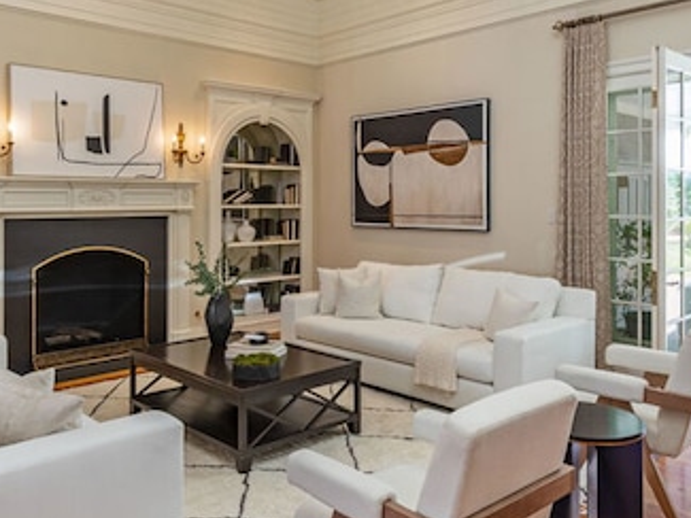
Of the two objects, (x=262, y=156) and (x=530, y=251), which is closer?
(x=530, y=251)

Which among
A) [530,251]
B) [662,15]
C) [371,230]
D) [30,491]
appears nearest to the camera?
[30,491]

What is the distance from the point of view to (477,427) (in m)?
1.69

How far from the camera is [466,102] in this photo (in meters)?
5.72

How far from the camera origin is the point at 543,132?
5264 millimetres

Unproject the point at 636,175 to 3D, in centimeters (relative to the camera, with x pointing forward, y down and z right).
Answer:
(483, -62, 210)

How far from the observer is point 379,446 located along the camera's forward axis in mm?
3840

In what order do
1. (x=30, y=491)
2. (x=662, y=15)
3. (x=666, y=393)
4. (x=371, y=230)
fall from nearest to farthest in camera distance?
(x=30, y=491), (x=666, y=393), (x=662, y=15), (x=371, y=230)

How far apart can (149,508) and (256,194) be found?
482 centimetres

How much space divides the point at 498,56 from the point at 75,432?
14.8 ft

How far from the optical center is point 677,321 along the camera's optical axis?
14.5 feet

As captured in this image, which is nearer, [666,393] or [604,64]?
[666,393]

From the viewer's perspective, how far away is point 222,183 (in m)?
6.53

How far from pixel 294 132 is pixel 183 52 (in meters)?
1.43

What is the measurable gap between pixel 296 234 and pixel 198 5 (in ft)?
8.24

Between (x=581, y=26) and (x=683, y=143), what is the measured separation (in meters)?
1.21

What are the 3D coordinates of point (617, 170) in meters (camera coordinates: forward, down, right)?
(4.91, -0.66, 1.99)

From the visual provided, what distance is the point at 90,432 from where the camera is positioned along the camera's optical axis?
7.56 feet

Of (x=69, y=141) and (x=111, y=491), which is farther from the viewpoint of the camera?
(x=69, y=141)

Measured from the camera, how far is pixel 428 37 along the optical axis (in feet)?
19.7

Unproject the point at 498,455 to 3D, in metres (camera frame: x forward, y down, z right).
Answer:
(1.78, 0.50, 0.39)

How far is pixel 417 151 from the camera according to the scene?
20.2 ft

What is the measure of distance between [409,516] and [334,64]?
19.2 feet
